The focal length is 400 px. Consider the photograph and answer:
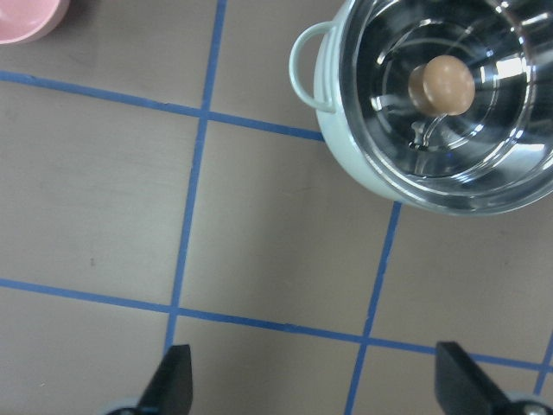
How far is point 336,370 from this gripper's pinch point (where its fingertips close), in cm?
37.3

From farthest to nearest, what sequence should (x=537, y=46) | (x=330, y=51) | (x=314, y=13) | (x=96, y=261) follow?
(x=96, y=261)
(x=314, y=13)
(x=537, y=46)
(x=330, y=51)

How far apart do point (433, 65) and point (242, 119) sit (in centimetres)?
20.3

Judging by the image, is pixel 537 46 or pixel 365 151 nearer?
pixel 365 151

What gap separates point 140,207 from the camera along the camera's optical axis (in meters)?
0.457

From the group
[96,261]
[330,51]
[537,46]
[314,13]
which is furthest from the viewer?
[96,261]

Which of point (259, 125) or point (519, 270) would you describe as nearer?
point (259, 125)

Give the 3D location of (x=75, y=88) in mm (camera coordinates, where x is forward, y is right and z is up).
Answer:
(433, -222, 128)

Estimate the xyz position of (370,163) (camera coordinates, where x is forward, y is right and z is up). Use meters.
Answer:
(0.322, 0.072, 0.035)

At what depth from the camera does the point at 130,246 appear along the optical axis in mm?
463

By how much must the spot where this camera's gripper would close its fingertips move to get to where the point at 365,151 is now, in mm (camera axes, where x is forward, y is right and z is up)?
(160, 56, 103)

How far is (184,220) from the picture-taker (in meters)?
0.461

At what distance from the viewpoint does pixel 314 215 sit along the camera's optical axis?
1.528 feet

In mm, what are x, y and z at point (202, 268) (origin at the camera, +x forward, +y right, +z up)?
(471, -91, -73)

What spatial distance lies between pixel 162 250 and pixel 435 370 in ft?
1.228

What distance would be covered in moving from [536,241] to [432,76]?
25.2cm

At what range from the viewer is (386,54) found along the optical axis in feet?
1.306

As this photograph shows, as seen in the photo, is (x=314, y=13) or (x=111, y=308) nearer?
(x=314, y=13)

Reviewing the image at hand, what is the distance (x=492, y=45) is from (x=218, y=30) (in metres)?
0.282

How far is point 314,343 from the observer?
1.613 feet

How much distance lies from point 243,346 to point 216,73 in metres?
0.322

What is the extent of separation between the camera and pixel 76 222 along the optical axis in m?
0.456

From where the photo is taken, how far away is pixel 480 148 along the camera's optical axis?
0.413 m

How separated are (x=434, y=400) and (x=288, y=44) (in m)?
0.471

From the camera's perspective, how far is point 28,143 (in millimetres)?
440

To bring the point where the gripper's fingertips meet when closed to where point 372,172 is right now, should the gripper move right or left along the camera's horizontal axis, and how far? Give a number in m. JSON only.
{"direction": "right", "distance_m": 0.063}

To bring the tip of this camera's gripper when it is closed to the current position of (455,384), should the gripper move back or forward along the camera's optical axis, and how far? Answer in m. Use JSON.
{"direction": "back", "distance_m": 0.033}
